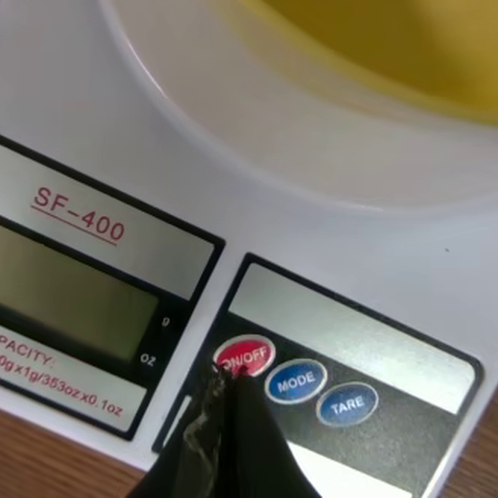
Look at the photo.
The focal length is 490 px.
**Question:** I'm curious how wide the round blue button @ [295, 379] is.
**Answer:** 1.5 cm.

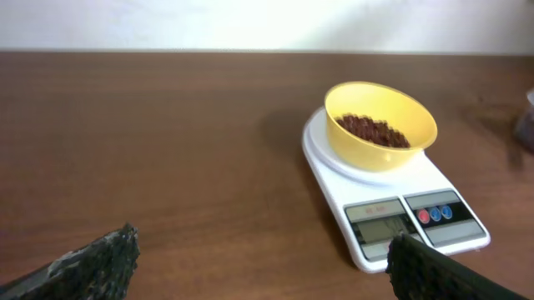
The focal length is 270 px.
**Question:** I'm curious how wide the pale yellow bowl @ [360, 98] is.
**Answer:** 11.8 cm.

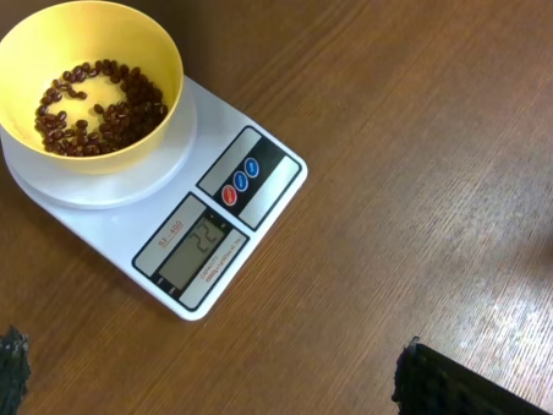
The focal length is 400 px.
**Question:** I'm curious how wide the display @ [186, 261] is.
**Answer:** 2.1 cm.

